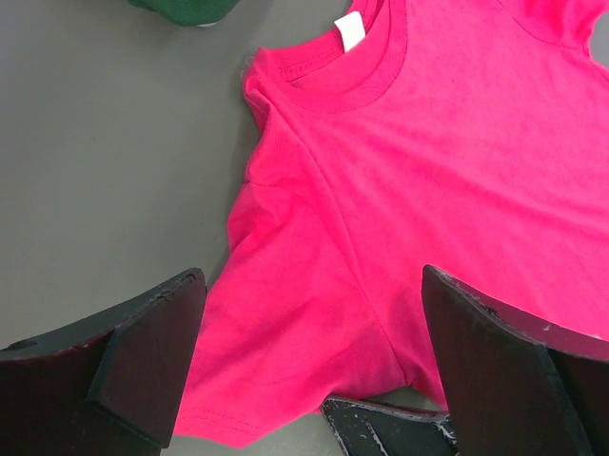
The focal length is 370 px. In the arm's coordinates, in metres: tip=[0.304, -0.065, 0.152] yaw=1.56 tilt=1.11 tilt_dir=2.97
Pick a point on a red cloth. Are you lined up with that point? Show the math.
Red cloth: at (444, 144)
Spot straight below the gripper: (257, 291)
Error right in the picture ~ 0.169 m
Error up in the picture ~ 0.137 m
Picture right, in the arm's axes = (cos(yaw), sin(yaw)) = (cos(1.56), sin(1.56)) = (0.011, 1.000)
Picture up, in the arm's axes = (-sin(yaw), cos(yaw)) = (-1.000, 0.011)
Move = error right * picture right + error up * picture up = 0.169 * (0.011, 1.000) + 0.137 * (-1.000, 0.011) = (-0.135, 0.171) m
New position = tip + move = (0.304, -0.065) + (-0.135, 0.171) = (0.169, 0.106) m
Distance to move = sqrt((-0.135)**2 + 0.171**2) = 0.218 m
Lined up (within 0.02 m)? 0.218 >= 0.02, so no
